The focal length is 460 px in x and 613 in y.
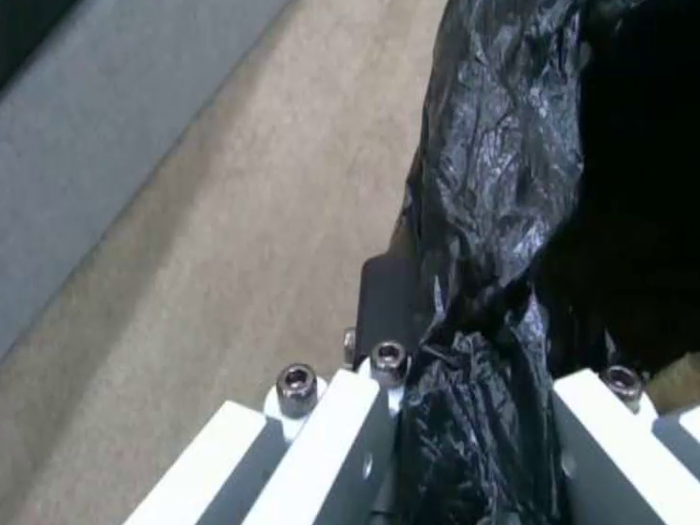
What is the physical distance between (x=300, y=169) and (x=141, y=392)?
0.781 feet

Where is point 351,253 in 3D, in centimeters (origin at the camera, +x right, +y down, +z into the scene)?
(0.2, -0.8, 50.1)

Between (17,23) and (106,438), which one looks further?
(106,438)

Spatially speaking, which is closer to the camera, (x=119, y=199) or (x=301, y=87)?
(x=119, y=199)

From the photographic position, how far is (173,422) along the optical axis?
0.439 metres

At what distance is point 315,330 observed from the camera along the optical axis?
18.52 inches

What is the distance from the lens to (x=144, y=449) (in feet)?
1.415

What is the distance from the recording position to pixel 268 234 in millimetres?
510

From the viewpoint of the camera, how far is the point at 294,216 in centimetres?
51.8

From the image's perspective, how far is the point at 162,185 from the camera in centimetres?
53.1

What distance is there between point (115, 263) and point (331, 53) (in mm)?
322

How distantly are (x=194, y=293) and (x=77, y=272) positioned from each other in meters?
0.120

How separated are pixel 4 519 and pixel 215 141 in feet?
1.083

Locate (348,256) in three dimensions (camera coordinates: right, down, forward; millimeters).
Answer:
(-1, -5, 500)

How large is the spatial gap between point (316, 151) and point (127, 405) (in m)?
0.279

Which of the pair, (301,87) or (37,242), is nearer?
(37,242)

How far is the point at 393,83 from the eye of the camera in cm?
59.0

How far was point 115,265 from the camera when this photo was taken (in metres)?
0.496

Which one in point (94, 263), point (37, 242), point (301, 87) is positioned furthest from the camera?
point (301, 87)

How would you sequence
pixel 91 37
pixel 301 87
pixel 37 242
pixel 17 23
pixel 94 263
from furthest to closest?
1. pixel 301 87
2. pixel 94 263
3. pixel 37 242
4. pixel 91 37
5. pixel 17 23

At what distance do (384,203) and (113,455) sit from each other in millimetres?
321

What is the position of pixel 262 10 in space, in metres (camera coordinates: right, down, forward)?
(-0.110, -0.238, 0.583)

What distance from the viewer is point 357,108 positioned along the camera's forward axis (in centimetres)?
57.4
